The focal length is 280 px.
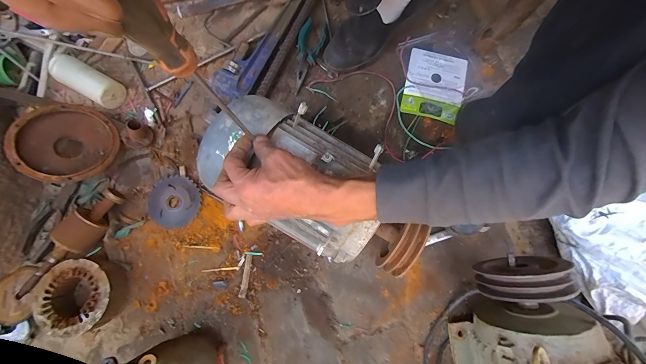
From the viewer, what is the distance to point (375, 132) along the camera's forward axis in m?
0.568

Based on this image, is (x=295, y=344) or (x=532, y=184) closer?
(x=532, y=184)

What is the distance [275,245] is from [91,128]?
0.410 meters

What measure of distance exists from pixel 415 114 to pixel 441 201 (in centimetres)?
36.5

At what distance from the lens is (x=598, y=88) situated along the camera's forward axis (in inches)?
8.81

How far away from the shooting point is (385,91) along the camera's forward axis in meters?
0.582

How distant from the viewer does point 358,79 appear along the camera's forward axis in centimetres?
58.7

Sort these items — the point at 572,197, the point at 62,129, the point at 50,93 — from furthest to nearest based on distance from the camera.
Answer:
the point at 50,93 → the point at 62,129 → the point at 572,197

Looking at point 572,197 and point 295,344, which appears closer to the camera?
point 572,197

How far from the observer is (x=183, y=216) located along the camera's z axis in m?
0.517

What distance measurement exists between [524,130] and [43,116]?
0.720m

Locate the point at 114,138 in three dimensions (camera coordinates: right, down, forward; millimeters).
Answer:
(-384, -81, 515)

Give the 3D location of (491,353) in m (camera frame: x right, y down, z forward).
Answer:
(0.231, 0.235, 0.383)

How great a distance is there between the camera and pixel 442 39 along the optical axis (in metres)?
0.602

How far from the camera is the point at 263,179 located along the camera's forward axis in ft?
0.971

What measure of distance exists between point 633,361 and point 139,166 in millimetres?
800

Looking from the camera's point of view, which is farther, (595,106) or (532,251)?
(532,251)

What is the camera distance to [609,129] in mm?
193

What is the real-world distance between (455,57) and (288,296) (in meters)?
0.585

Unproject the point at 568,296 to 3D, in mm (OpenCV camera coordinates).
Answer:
(316, 147, 359)

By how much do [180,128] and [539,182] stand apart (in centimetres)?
58.1

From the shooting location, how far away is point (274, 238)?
515 mm

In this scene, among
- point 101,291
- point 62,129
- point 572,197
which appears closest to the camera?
point 572,197
